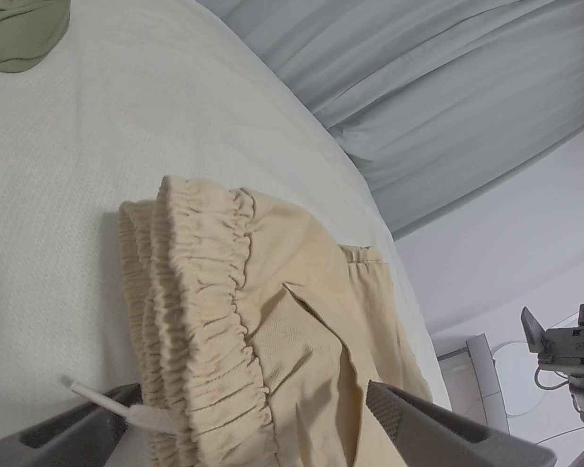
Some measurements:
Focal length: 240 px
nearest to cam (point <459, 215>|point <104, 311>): Point <104, 311>
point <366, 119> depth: 4.2 ft
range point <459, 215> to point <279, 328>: 7.4 ft
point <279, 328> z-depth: 0.3 ft
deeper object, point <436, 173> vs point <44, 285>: Point <436, 173>
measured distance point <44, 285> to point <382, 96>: 4.9 ft
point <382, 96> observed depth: 4.0 ft
